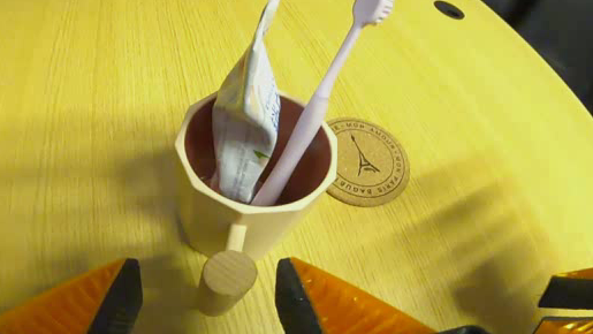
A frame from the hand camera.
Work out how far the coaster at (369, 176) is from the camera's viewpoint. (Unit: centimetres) 30 centimetres or so.
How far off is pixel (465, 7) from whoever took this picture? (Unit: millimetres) It's roughly 551 millimetres from the lens.
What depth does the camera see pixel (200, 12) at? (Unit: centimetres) It's about 36 centimetres away.
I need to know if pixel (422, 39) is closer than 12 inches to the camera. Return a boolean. False
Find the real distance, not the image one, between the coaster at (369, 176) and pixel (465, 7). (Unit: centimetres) roughly 47 centimetres
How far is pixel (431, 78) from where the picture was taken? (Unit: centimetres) About 40 centimetres from the camera.
